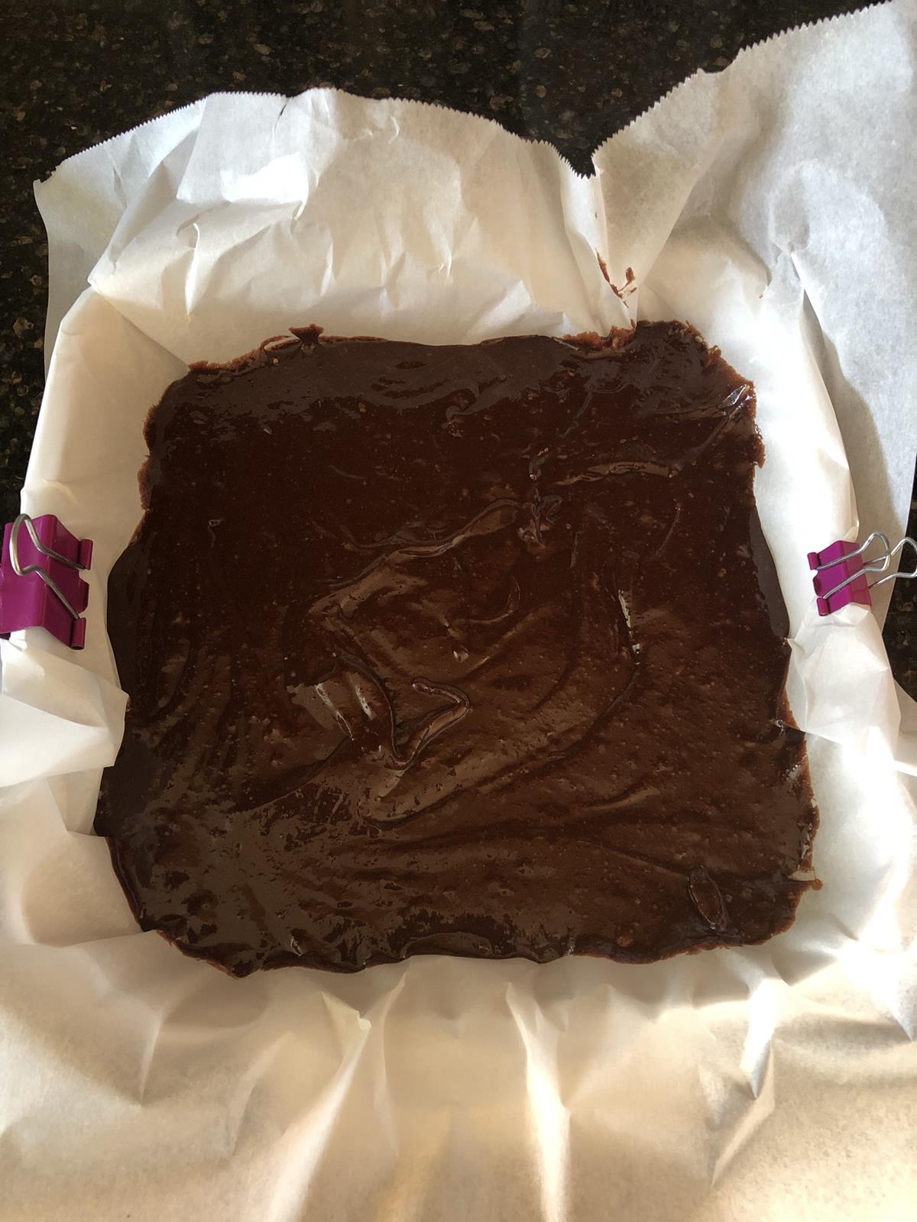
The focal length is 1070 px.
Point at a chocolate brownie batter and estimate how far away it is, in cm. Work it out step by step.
Position in the image: (458, 660)
Edges: (120, 660), (785, 655)
Span in the image = √((785 - 120)² + (660 - 655)²) = 665 px
Physical span ≈ 19.9 cm
Distance = focal length · physical span / span in the image = 1070 · 19.9 / 665 = 32.0 cm
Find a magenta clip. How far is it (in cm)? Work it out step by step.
Position in the image: (840, 576)
Edges: (837, 610), (843, 539)
Span in the image = √((843 - 837)² + (610 - 539)²) = 71 px
Physical span ≈ 2.0 cm
Distance = focal length · physical span / span in the image = 1070 · 2.0 / 71 = 30.1 cm
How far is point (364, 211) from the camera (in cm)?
30.9
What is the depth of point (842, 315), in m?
0.305
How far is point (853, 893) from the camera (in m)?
0.301
